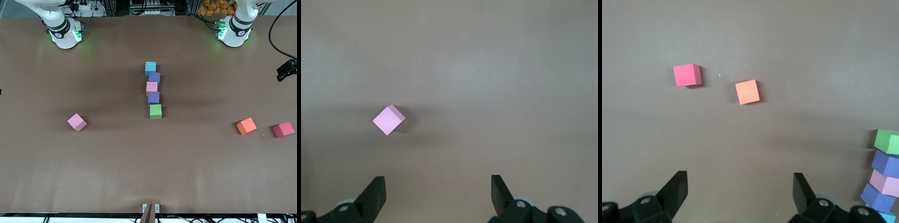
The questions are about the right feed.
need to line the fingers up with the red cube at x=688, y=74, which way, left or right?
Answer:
Left for the red cube at x=688, y=74.
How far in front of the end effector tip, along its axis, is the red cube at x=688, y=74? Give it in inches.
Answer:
That'd be 14.4 inches.
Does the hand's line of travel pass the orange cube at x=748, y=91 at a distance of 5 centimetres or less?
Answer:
no
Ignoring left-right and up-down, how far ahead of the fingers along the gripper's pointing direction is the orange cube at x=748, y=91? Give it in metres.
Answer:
Around 0.365 metres to go.
